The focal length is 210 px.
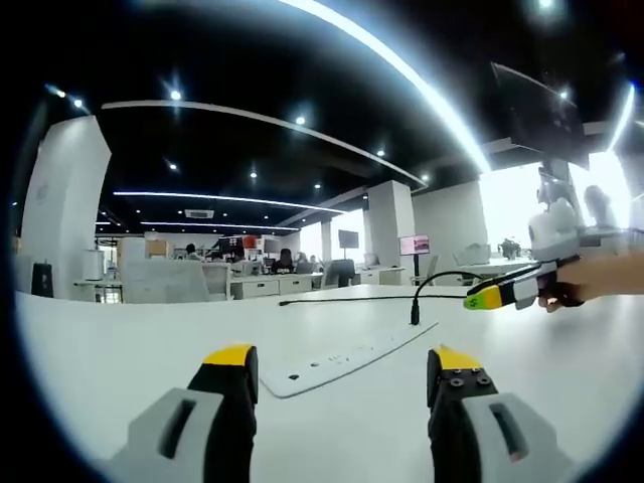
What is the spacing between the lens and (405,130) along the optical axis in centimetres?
284.9

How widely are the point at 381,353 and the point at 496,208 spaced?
4.873m

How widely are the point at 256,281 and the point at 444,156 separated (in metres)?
3.880

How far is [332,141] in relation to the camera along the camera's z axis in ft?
9.337

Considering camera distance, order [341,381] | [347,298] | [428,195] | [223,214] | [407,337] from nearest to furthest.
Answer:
[341,381] < [407,337] < [347,298] < [428,195] < [223,214]

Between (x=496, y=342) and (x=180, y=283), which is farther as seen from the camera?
(x=180, y=283)

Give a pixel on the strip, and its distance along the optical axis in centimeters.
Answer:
(347,356), 23.7 centimeters

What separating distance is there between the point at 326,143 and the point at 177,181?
11.058 ft

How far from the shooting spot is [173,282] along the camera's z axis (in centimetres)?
70.9

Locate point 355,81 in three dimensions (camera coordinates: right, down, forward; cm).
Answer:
(21.4, -192.1, 189.9)

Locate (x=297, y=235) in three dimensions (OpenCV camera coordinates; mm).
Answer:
(-1238, -345, 6526)

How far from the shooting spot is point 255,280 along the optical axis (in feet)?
6.652

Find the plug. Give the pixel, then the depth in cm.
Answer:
(414, 313), 33.7 cm

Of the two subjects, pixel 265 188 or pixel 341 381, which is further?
pixel 265 188

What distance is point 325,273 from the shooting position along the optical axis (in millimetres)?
2403

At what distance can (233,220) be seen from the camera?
5.847m

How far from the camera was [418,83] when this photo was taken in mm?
1502

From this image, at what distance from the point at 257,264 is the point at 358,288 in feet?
8.221

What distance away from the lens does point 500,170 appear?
133.77 inches
